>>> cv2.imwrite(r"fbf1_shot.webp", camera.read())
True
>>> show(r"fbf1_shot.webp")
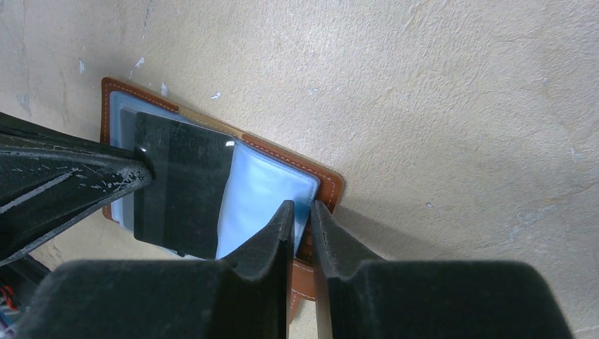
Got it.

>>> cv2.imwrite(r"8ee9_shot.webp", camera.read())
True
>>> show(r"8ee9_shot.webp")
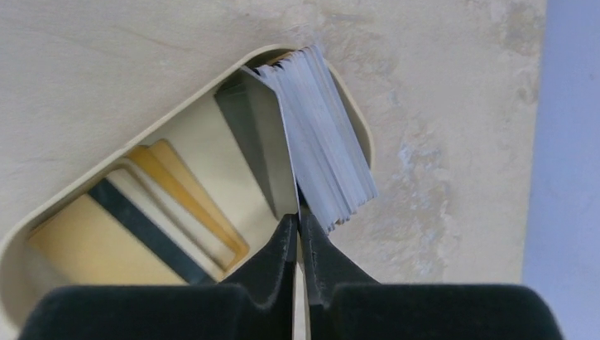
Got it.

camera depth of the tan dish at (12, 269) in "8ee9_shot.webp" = 0.175 m
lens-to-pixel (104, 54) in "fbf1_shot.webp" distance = 0.183 m
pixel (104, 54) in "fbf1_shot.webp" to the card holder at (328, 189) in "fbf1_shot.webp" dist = 0.159 m
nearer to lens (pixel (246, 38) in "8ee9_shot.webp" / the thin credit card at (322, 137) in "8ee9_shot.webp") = the thin credit card at (322, 137) in "8ee9_shot.webp"
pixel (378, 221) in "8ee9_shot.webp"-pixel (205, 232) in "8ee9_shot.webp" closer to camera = pixel (205, 232) in "8ee9_shot.webp"
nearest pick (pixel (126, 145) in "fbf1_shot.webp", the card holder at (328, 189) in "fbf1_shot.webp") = the card holder at (328, 189) in "fbf1_shot.webp"
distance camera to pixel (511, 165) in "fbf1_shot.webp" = 0.114 m
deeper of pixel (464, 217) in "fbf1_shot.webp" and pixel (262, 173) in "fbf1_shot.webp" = pixel (262, 173) in "fbf1_shot.webp"
